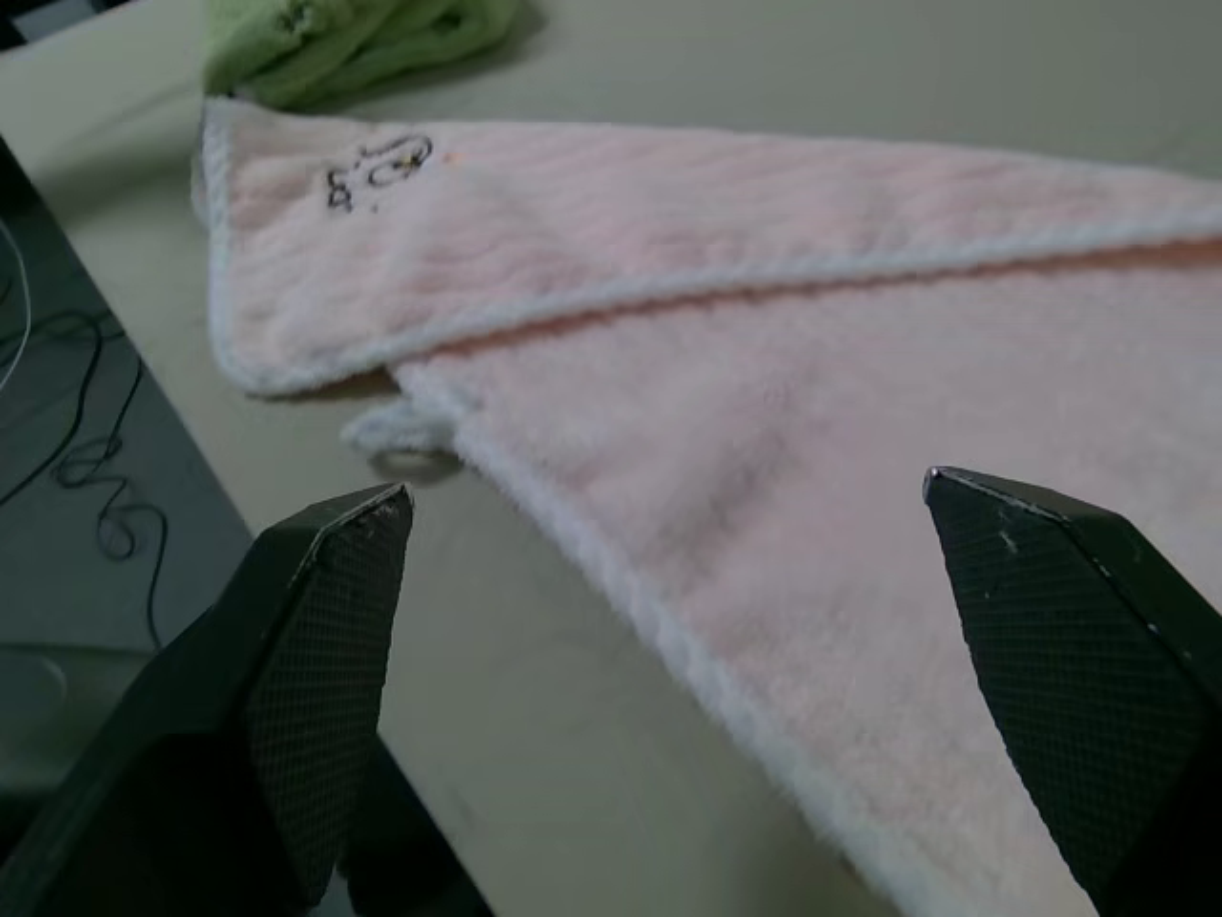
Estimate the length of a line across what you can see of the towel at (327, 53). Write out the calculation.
True span ≈ 12.8 cm
Edge pixels: (207, 53), (470, 53)
Apparent span = 470 - 207 = 263 px
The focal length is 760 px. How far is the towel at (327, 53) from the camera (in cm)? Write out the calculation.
Depth = focal length · true span / apparent span = 760 · 12.8 / 263 = 37.0 cm
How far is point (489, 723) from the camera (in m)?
0.162
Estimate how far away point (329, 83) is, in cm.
38.5
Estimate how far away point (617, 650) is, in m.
0.165
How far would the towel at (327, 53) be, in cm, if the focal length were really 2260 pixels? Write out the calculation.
Depth = focal length · true span / apparent span = 2260 · 12.8 / 263 = 110.0 cm
